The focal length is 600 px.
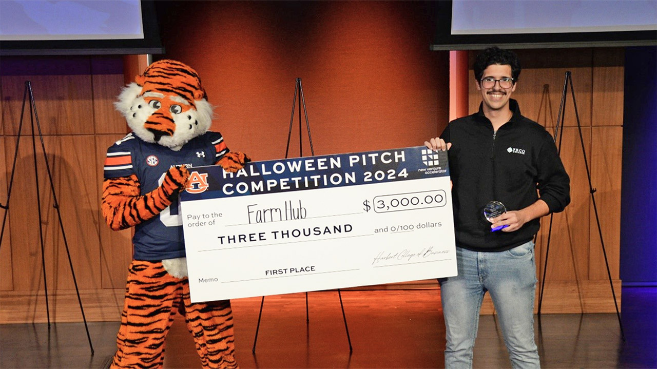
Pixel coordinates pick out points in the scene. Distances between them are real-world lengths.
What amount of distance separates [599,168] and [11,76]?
4158mm

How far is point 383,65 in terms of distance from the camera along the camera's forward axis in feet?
16.1

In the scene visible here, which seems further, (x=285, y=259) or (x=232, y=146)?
(x=232, y=146)

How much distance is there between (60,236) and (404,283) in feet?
8.85

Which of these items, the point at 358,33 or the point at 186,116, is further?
the point at 358,33

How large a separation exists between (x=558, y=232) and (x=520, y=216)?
2251 mm

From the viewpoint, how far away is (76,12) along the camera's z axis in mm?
3838

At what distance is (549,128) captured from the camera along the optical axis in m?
4.21

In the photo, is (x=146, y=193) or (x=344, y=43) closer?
(x=146, y=193)

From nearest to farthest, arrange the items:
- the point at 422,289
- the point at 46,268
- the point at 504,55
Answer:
the point at 504,55, the point at 46,268, the point at 422,289

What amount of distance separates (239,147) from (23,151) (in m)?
1.61

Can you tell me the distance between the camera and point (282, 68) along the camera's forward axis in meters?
4.91

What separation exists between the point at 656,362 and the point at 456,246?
1.77 meters

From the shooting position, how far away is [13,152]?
4.14 m

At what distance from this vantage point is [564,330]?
3.95 meters

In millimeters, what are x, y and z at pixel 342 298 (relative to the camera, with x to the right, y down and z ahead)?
(112, 909, 4754)

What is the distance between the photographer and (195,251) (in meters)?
2.38

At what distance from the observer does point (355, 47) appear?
492 cm

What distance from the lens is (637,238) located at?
16.4 ft

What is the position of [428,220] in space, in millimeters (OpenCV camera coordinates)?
(414, 151, 2484)

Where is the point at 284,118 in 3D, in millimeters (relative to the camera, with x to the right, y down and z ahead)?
(-362, -542, 4941)

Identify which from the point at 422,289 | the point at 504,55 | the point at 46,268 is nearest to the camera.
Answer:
the point at 504,55

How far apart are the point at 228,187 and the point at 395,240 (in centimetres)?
73
